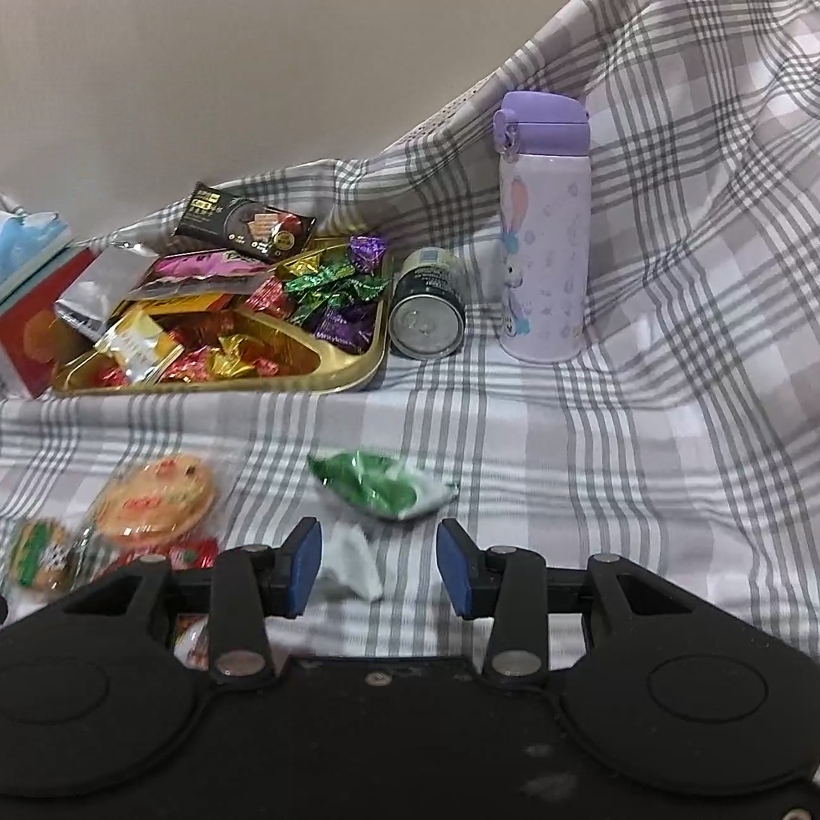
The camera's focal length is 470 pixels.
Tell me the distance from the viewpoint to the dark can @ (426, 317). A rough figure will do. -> 33 cm.
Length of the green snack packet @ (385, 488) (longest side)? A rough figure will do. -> 7 cm.
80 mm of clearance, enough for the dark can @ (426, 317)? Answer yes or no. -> Yes.
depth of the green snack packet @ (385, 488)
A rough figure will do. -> 23 cm.
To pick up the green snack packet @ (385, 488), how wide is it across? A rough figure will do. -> 3 cm.
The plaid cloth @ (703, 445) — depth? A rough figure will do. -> 24 cm.
